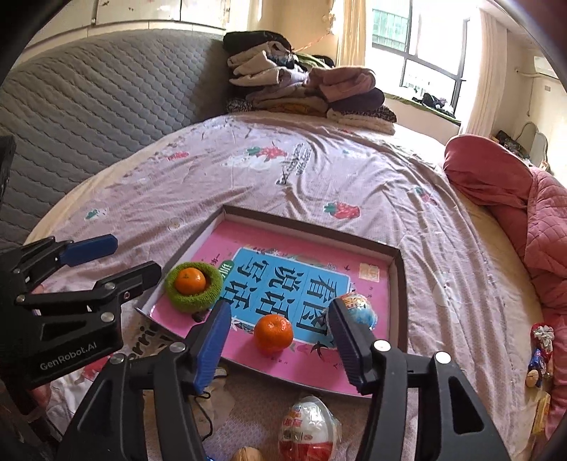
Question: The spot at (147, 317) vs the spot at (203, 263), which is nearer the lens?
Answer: spot at (147, 317)

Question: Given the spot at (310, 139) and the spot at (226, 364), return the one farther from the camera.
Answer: spot at (310, 139)

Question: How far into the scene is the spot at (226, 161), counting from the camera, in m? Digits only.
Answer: 0.533

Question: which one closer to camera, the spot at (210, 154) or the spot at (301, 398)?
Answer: spot at (301, 398)

